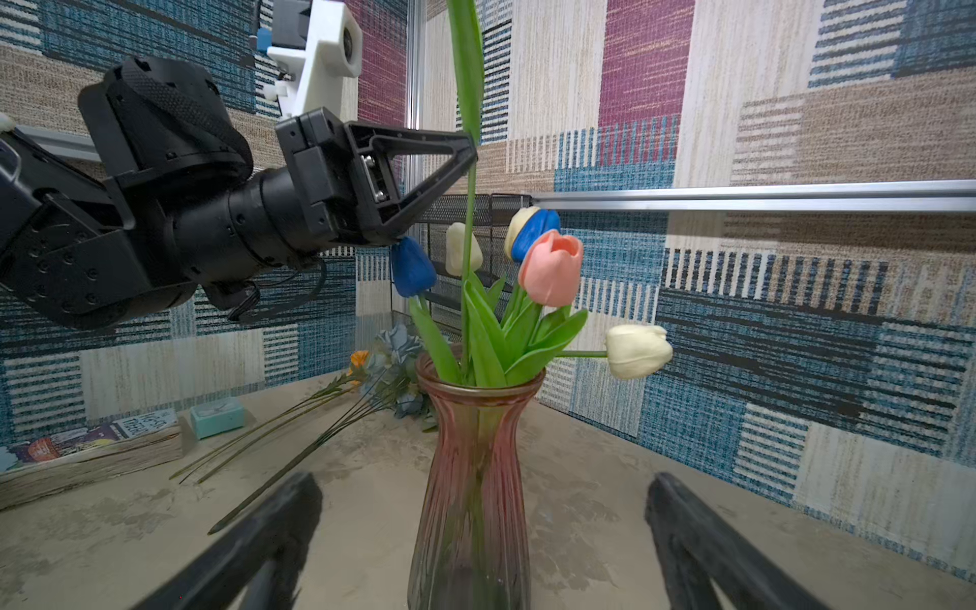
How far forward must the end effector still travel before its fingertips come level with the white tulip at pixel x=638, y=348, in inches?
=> Around 5.0 inches
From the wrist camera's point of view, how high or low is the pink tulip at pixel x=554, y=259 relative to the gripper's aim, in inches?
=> 1.0 inches up
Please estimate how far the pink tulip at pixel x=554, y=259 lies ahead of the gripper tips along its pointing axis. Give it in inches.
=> Around 4.2 inches
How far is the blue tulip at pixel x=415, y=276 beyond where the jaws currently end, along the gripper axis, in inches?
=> Around 7.0 inches
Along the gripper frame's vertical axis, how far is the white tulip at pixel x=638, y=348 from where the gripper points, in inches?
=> 1.6 inches down
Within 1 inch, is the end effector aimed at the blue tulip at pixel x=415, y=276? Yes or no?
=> No
